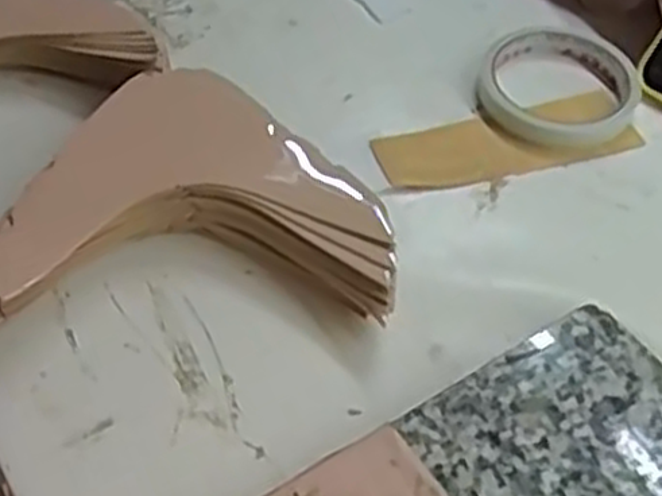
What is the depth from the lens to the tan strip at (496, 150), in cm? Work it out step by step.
Edges: (388, 181), (633, 126)
Physical size across the line of sight ≈ 14.5 cm
Apparent size = sqrt((633 - 388)^2 + (181 - 126)^2) = 251 px
Focal length ≈ 970 px
Distance from the camera = focal length * physical size / apparent size = 970 * 14.5 / 251 = 56.0 cm
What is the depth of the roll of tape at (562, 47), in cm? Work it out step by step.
Edges: (476, 88), (641, 88)
Physical size across the line of sight ≈ 9.8 cm
Apparent size = 641 - 476 = 165 px
Distance from the camera = focal length * physical size / apparent size = 970 * 9.8 / 165 = 57.6 cm
